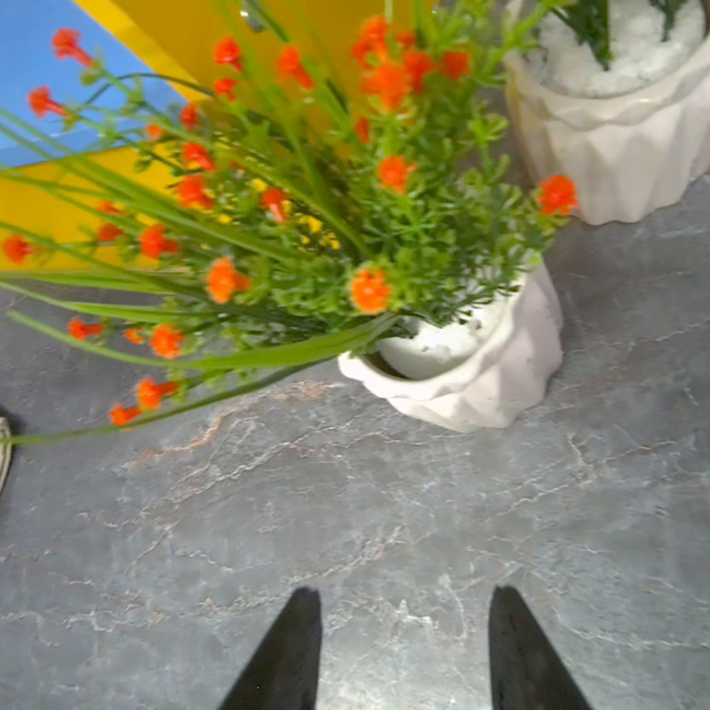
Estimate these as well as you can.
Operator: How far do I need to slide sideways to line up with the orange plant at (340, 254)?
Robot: left 1.7 centimetres
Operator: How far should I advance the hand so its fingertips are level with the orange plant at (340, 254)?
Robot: around 6.3 centimetres
